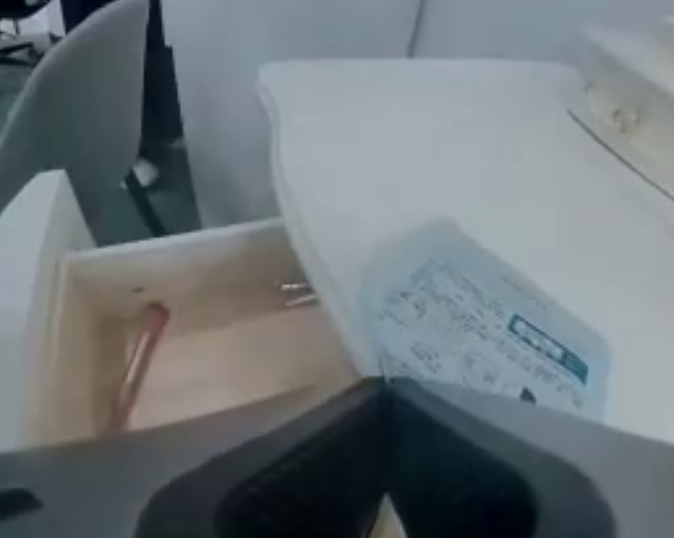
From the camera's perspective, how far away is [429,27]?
79.6cm

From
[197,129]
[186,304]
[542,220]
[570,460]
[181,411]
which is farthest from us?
[197,129]

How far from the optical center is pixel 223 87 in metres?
0.845

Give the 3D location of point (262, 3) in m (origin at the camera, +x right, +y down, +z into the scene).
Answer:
(-0.177, -0.552, 0.720)

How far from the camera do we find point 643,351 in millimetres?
182

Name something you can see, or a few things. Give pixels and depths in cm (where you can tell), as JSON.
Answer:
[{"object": "pale printed makeup packet", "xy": [487, 322]}, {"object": "thin pinkish stick", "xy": [134, 366], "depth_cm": 30.0}]

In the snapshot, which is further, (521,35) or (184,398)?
(521,35)

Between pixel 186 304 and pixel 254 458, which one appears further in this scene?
pixel 186 304

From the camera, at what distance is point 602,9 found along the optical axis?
1.278 feet

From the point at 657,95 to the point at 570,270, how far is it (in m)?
0.186

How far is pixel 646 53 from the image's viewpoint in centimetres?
26.9

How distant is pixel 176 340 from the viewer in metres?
0.322

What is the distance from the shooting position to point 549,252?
225 mm

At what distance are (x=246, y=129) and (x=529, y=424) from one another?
98.7 cm

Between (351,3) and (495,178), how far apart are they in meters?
0.731

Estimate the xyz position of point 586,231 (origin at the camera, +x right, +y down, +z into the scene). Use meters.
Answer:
(0.170, -0.020, 0.238)

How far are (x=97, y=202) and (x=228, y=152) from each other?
1.614ft

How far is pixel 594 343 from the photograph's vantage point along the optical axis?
18.3 cm
